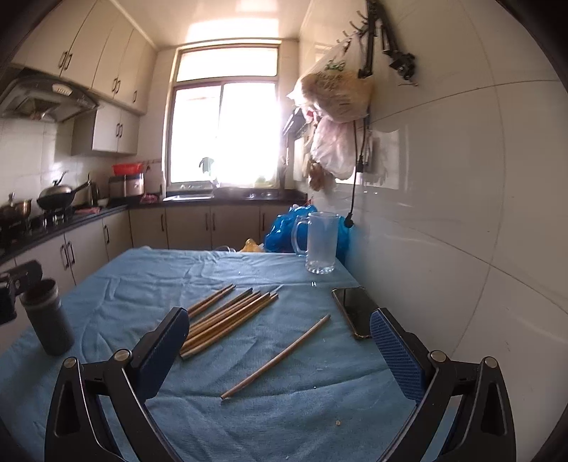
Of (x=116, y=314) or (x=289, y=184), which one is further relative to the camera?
(x=289, y=184)

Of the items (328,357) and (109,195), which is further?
(109,195)

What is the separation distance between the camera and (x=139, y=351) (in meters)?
0.064

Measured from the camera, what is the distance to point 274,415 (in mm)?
183

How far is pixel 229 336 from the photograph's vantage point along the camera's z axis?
313 mm

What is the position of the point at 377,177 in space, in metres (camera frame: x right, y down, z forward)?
(0.294, -0.203, 0.584)

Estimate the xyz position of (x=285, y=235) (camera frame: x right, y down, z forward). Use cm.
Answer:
(2.3, -3.9, 87.9)

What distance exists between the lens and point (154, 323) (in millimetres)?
310

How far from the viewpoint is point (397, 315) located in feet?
1.586

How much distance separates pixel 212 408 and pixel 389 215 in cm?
58.1

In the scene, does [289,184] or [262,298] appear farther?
[289,184]

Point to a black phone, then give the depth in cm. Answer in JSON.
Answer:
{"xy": [357, 311], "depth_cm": 37.6}

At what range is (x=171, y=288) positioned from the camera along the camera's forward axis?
17.00 inches

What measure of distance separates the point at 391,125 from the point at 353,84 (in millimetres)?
183

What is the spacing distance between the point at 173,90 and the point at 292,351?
102.11 inches

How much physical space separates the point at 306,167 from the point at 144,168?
176.0cm

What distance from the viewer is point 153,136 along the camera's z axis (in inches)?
69.38

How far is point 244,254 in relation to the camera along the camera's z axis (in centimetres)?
66.4

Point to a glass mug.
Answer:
[320,242]
